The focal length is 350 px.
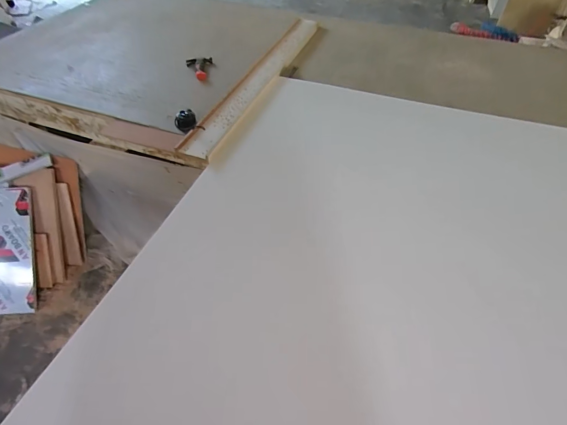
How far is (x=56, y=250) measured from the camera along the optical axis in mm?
1508

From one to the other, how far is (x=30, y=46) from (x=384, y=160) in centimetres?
142.4

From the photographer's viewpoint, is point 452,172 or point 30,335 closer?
point 452,172

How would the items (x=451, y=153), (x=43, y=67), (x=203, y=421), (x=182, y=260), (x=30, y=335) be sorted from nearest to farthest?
(x=203, y=421) < (x=182, y=260) < (x=451, y=153) < (x=43, y=67) < (x=30, y=335)

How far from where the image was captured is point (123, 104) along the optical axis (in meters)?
1.19

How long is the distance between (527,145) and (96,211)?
5.457ft

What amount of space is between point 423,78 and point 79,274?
168.6cm

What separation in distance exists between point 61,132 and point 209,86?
23.43 inches

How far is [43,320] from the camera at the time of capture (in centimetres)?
147.6

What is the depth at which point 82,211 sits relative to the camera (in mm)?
1558

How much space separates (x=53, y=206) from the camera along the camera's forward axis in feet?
4.82

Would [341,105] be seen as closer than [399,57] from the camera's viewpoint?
Yes

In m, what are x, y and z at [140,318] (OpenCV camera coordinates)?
(-0.308, 0.227, 0.753)

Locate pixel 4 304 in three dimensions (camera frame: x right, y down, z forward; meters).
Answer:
(-1.155, 0.382, 1.449)

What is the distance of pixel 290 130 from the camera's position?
3.550ft

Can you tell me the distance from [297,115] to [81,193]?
1027mm

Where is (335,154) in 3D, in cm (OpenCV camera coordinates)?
(15.6, -17.4, 105.5)

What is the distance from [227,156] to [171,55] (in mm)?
668

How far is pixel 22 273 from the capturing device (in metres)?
1.47

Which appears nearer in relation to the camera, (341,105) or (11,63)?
(341,105)

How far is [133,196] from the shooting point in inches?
58.18

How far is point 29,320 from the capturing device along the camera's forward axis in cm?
145.6

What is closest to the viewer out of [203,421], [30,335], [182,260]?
[203,421]
